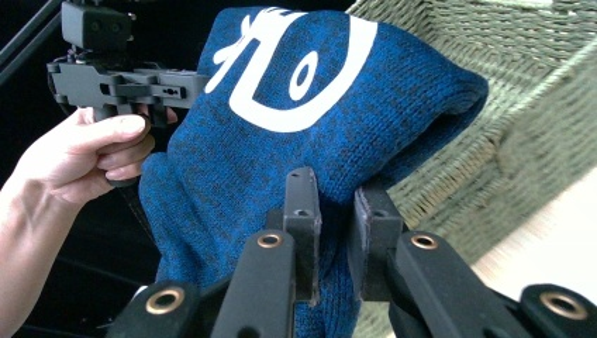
From the camera, the spot at x=292, y=124 is more distant than the spot at x=355, y=114 by 4 centimetres.
From the camera, the spot at x=311, y=44 is more distant than the spot at x=375, y=127 by 5 centimetres.
From the camera, the basket wall at x=534, y=127 is more distant than the garment at x=296, y=133 by 6 centimetres.
From the camera, the spot at x=169, y=210 is more distant than the spot at x=430, y=257 by 11 centimetres.
In camera coordinates, the spot at x=152, y=82 has a depth of 22 centimetres.
